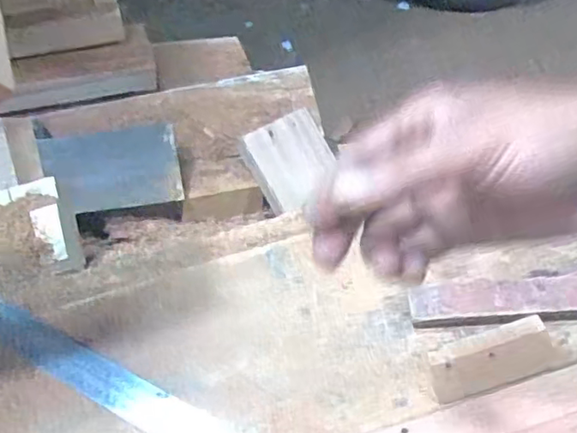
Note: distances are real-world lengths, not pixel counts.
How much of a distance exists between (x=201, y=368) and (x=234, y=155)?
0.376 m

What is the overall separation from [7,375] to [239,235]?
0.860ft

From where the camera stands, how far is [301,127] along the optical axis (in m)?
0.855

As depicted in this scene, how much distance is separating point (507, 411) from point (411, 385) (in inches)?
3.73

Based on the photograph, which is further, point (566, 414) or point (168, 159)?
point (168, 159)

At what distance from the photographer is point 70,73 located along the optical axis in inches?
34.80

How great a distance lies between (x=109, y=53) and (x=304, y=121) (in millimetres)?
299

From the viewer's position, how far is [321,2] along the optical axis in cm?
213.3

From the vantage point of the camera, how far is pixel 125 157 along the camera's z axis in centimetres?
79.0

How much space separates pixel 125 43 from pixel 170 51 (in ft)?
0.335

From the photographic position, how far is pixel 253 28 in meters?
2.248

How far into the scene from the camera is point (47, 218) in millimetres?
664

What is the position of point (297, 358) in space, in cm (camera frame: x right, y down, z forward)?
(0.9, 13.3, 58.0)

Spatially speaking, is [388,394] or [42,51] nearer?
[388,394]

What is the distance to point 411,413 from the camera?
0.541 meters

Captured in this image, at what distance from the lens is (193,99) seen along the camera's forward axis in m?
0.865

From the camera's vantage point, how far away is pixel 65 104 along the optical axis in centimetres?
89.7

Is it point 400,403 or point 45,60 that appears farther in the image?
point 45,60

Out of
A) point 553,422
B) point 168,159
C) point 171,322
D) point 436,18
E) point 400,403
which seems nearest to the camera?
point 553,422

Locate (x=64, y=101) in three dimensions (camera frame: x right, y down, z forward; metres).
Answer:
(-0.319, -0.164, 0.895)

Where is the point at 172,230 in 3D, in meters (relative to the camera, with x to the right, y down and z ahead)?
(-0.151, 0.018, 0.814)

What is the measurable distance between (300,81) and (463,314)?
457mm

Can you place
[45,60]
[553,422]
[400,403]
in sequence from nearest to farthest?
1. [553,422]
2. [400,403]
3. [45,60]
